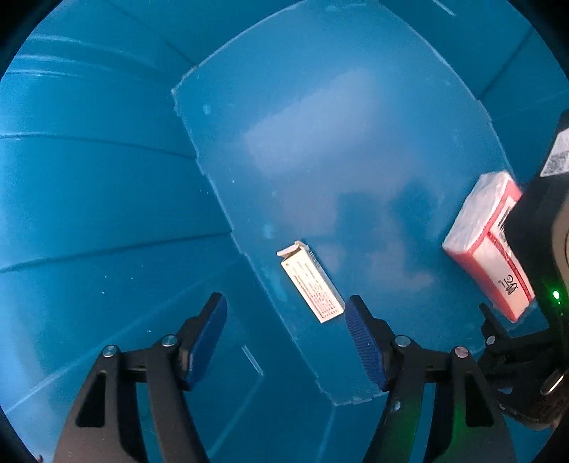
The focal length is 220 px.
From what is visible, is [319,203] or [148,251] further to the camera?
[319,203]

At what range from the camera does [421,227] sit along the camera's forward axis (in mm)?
152

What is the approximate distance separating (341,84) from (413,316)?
8.50 inches

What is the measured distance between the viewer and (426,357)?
2.45 inches

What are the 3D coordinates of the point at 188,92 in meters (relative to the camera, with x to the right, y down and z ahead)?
(-0.112, -0.174, 0.202)

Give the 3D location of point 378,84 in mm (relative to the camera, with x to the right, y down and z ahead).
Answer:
(84, -133, 141)

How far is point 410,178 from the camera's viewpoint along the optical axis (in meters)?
0.149

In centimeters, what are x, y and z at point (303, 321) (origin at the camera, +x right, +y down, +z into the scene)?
(2.1, 7.8, 19.7)

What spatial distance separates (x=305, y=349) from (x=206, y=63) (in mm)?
342

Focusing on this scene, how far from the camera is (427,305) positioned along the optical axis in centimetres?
15.7

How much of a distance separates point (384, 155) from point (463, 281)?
132 mm

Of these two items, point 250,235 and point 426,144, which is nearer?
point 426,144

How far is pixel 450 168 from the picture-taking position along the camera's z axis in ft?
0.440

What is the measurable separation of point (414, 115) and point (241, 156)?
0.529ft

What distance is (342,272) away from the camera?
18.1 cm

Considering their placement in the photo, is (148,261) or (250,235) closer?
(148,261)

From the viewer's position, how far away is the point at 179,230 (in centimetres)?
15.0

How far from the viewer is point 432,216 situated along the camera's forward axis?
0.482 feet

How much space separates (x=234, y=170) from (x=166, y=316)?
14.2cm

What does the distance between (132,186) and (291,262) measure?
13.9 centimetres

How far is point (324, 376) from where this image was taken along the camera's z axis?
7.65 inches
